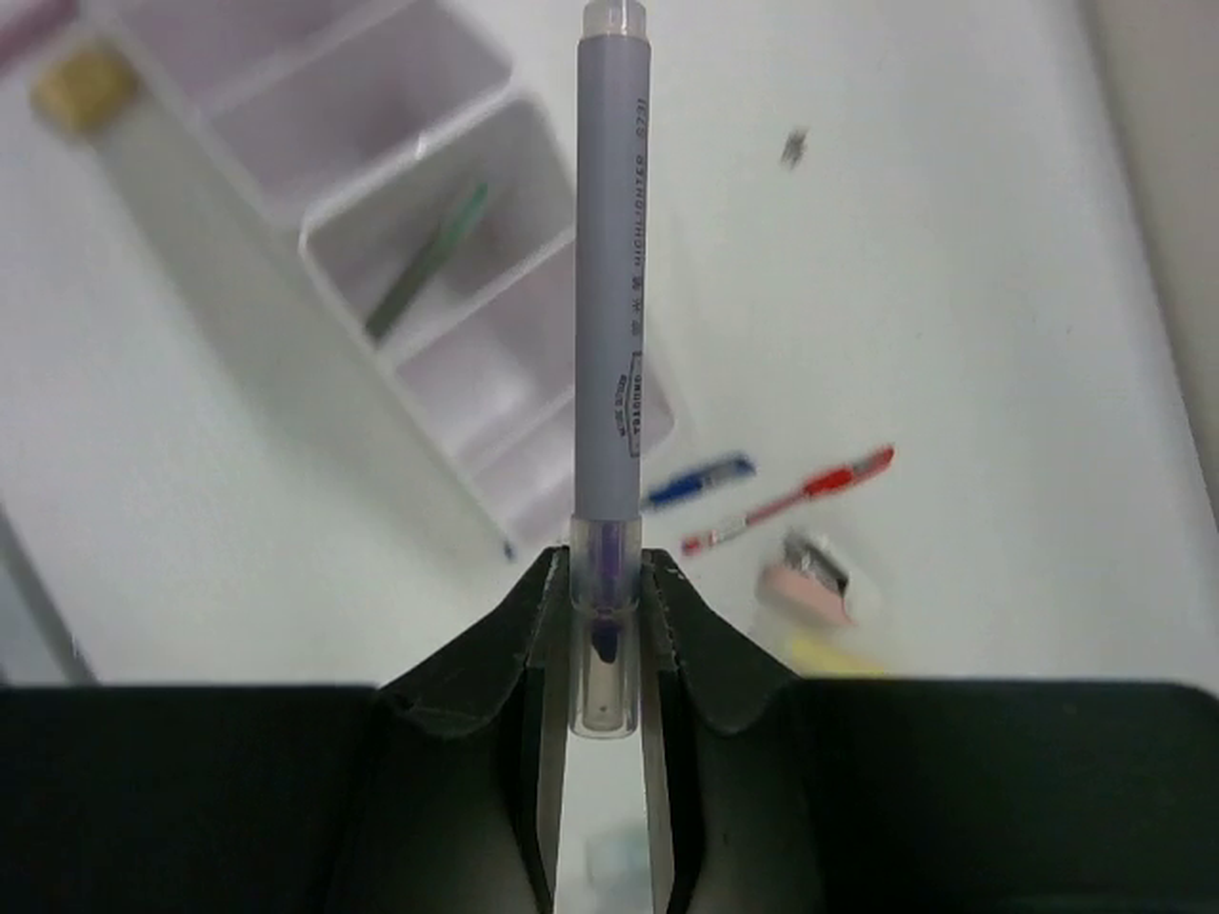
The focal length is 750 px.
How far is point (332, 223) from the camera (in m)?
0.24
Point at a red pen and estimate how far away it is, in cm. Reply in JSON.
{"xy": [844, 476], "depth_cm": 44.6}
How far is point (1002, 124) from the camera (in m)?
0.48
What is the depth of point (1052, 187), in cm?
50.1
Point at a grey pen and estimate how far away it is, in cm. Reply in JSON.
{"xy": [616, 52], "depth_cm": 11.3}
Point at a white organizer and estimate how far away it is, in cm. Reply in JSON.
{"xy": [349, 115], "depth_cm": 28.8}
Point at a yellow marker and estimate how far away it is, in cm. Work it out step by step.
Location: (82, 94)
Edges: (52, 122), (118, 56)
Apparent span = sqrt((118 - 52)**2 + (122 - 56)**2) = 93 px
True span ~ 4.1 cm
Distance from the camera = focal length * true span / apparent span = 750 * 4.1 / 93 = 33.1 cm
